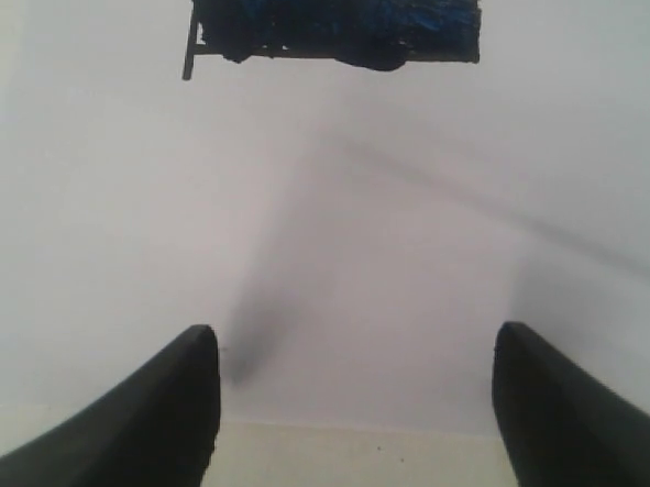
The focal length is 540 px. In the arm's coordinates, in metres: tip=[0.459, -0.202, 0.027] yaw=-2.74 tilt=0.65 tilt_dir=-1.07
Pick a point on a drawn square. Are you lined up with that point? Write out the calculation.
Drawn square: pixel (335, 21)
Where the gripper would land, going straight down: (360, 366)
Gap right in the image ≈ -0.006 m
Gap up in the image ≈ 0.096 m
Image right, in the arm's axes = (cos(yaw), sin(yaw)) = (cos(-2.74), sin(-2.74)) = (-0.920, -0.391)
Image up, in the arm's axes = (-sin(yaw), cos(yaw)) = (0.391, -0.920)
Move = gap right * image right + gap up * image up = -0.006 * (-0.920, -0.391) + 0.096 * (0.391, -0.920) = (0.043, -0.086) m
Target = tip + move = (0.459, -0.202) + (0.043, -0.086) = (0.502, -0.288) m
Distance to move = sqrt(0.043^2 + (-0.086)^2) = 0.096 m
Lined up (within 0.02 m)? 0.096 >= 0.02, so no
